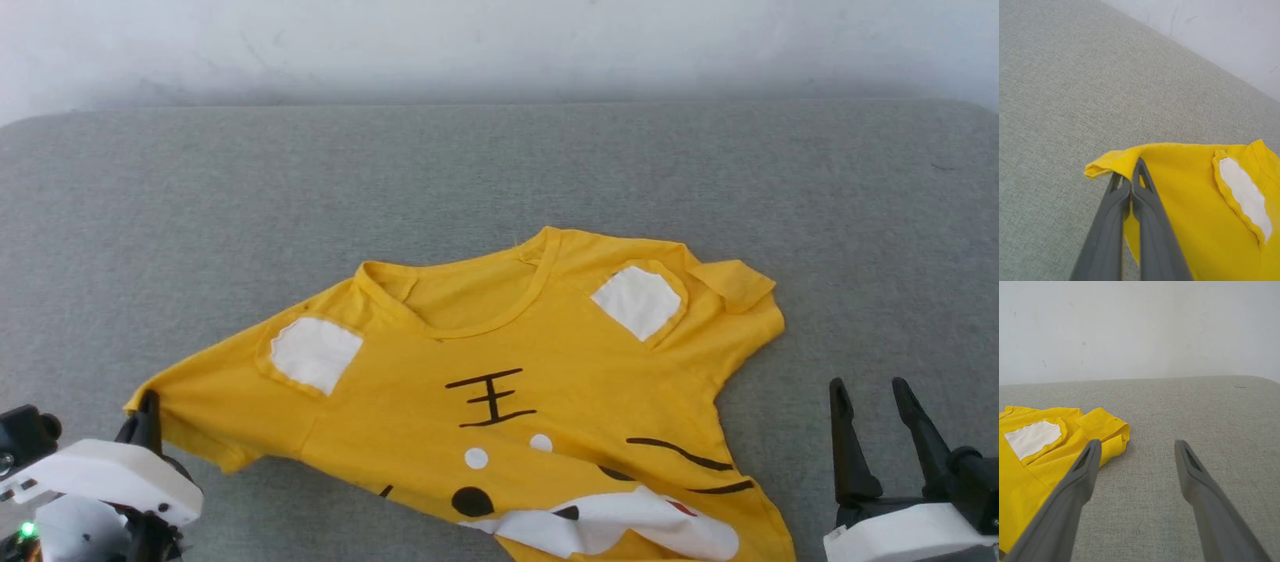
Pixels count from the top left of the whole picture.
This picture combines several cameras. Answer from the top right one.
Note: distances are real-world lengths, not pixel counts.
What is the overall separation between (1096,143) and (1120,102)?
0.06m

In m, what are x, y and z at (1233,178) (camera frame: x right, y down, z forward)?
(0.097, 0.040, 0.201)

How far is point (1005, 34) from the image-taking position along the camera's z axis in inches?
8.85

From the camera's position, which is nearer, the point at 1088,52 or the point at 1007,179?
the point at 1007,179

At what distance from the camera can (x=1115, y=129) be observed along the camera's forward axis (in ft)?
0.65

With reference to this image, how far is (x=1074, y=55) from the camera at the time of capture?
0.24 m

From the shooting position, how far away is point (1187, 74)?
29.6 cm

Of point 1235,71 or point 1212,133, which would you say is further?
point 1235,71

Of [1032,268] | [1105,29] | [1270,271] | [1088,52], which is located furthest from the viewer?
[1105,29]

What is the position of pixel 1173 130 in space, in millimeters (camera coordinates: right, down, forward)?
(38, -11, 219)

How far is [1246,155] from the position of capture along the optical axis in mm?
225

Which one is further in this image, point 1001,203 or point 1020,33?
point 1020,33

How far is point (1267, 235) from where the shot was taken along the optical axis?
189mm

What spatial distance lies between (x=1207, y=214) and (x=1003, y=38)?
29.6 cm

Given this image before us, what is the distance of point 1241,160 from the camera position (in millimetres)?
220

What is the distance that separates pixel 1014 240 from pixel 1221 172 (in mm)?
189

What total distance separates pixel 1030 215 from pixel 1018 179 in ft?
0.10

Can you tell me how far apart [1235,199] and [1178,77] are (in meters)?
0.18

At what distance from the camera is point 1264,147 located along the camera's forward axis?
23.2 cm

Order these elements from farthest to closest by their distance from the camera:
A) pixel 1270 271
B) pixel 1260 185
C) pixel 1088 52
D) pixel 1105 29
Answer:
pixel 1105 29
pixel 1088 52
pixel 1260 185
pixel 1270 271

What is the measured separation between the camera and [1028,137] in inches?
6.62

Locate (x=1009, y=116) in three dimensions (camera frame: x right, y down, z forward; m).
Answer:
(-0.119, -0.022, 0.173)

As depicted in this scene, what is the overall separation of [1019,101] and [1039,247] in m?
0.13
